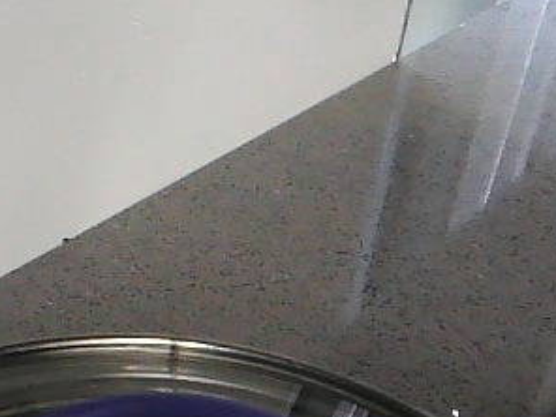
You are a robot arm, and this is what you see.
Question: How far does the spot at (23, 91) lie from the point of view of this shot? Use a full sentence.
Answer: Looking through the camera, the spot at (23, 91) is about 40.2 centimetres away.

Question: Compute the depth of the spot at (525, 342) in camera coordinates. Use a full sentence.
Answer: The spot at (525, 342) has a depth from the camera of 45.3 centimetres.

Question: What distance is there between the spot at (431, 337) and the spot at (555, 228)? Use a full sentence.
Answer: The segment joining the spot at (431, 337) and the spot at (555, 228) has a length of 13.7 centimetres.

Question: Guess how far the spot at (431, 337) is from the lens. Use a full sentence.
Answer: In camera coordinates, the spot at (431, 337) has a depth of 44.6 centimetres.

